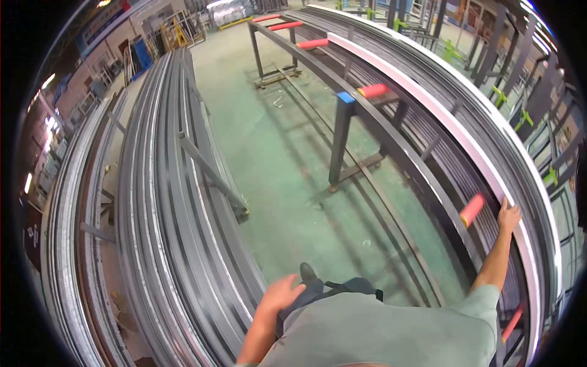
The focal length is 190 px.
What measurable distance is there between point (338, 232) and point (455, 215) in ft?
3.215

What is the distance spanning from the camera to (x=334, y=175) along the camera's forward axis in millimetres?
1318

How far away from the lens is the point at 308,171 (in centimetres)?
170.7

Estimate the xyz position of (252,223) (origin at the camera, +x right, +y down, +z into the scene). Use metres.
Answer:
(-0.420, 0.322, 1.469)

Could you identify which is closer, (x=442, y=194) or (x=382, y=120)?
(x=442, y=194)

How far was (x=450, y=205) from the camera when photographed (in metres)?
0.512

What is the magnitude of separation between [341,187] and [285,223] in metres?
0.556

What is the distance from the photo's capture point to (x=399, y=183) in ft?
5.262

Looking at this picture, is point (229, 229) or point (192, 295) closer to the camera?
point (192, 295)

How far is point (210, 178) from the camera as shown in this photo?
92.3 cm

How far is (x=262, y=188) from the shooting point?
163.7cm

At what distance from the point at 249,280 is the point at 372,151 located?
1574 mm

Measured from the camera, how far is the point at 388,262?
1246 millimetres

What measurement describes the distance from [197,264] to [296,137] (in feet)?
4.896

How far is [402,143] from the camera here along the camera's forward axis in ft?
2.042

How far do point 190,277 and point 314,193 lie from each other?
1147mm

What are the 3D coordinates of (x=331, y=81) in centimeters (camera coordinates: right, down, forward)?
(13.9, -51.8, 84.8)

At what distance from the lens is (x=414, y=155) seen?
59.7 cm

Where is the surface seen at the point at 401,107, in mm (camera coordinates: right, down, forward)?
(680, -533, 1105)

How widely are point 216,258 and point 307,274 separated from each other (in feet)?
2.391

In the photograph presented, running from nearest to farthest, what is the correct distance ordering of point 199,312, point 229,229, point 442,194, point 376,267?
point 442,194
point 199,312
point 229,229
point 376,267

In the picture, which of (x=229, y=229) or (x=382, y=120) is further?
(x=229, y=229)

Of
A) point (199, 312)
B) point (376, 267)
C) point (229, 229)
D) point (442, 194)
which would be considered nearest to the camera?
point (442, 194)
